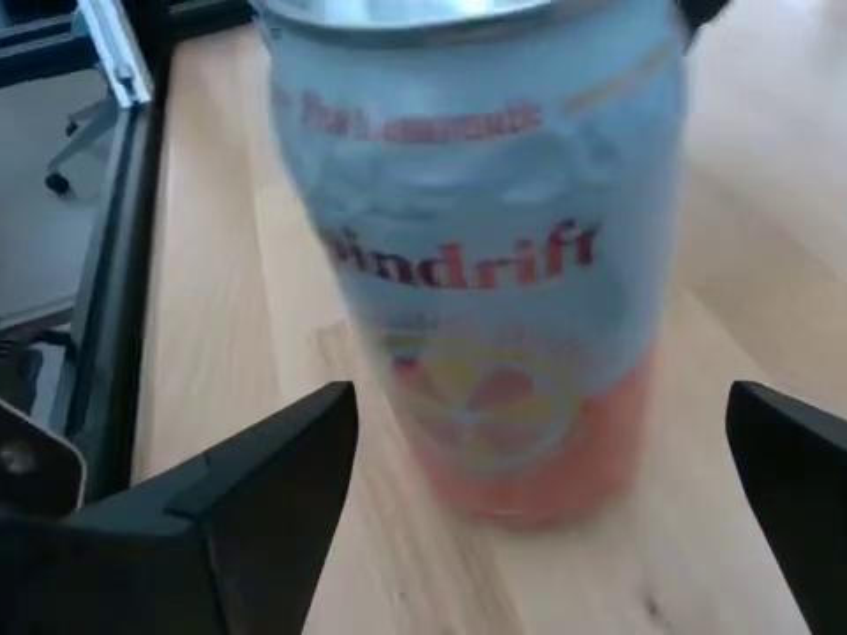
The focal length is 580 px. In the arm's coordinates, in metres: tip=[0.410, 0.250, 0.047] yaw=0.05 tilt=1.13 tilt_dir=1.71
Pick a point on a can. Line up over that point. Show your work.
Can: at (486, 265)
Going straight down, the gripper lands at: (545, 411)
Error right in the image ≈ -0.003 m
Error up in the image ≈ -0.002 m
Image right, in the arm's axes = (cos(yaw), sin(yaw)) = (cos(0.05), sin(0.05)) = (0.999, 0.050)
Image up, in the arm's axes = (-sin(yaw), cos(yaw)) = (-0.050, 0.999)
Move = error right × image right + error up × image up = -0.003 × (0.999, 0.050) + (-0.002) × (-0.050, 0.999) = (-0.003, -0.002) m
New position = tip + move = (0.410, 0.250) + (-0.003, -0.002) = (0.407, 0.248) m
Distance to move = √((-0.003)² + (-0.002)²) = 0.004 m
Already lined up (within 0.02 m)? 0.004 < 0.02, so yes
